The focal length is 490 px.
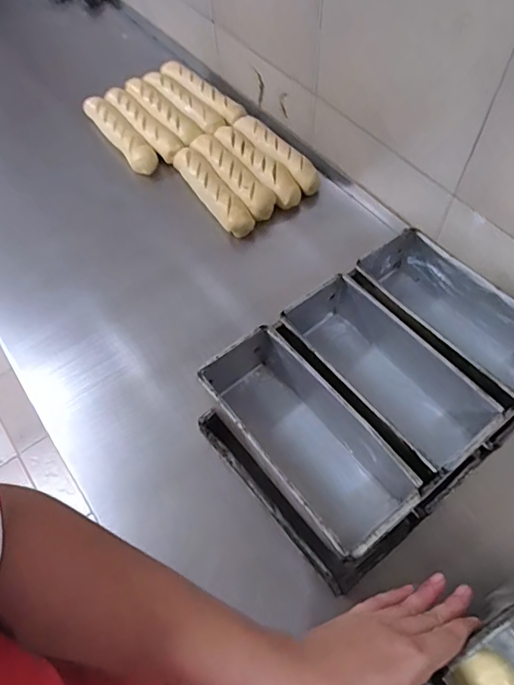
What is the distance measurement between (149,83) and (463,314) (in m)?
0.778

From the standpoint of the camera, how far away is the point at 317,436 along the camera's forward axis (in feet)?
1.808

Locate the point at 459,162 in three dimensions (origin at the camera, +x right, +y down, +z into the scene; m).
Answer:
(0.267, -0.238, 0.647)

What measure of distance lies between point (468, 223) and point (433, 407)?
27.8 cm

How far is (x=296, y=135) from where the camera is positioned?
0.902m

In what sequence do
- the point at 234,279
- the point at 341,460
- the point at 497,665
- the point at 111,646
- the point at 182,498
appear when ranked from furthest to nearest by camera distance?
the point at 234,279 > the point at 182,498 > the point at 341,460 > the point at 497,665 > the point at 111,646

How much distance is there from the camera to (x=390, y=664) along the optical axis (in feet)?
1.063

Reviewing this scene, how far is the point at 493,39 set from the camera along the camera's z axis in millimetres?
520

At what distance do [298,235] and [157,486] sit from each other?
0.455m

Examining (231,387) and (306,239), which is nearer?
(231,387)

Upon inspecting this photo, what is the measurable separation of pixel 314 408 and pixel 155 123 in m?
0.683

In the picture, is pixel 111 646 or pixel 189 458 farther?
pixel 189 458

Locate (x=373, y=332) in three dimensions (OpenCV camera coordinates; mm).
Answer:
(143, -13, 600)

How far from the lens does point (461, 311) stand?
0.623 metres

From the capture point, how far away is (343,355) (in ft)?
2.001

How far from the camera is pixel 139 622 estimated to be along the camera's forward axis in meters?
0.310

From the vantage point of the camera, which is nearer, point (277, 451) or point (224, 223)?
point (277, 451)

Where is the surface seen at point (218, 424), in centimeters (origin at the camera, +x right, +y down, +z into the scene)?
(-4.4, 9.6, 56.7)

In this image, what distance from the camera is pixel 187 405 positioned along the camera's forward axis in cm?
65.4

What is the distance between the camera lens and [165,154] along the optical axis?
91.1 centimetres

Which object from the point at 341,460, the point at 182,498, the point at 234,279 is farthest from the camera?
the point at 234,279

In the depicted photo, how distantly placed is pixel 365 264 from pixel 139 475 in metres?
0.394

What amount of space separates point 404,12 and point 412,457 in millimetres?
546
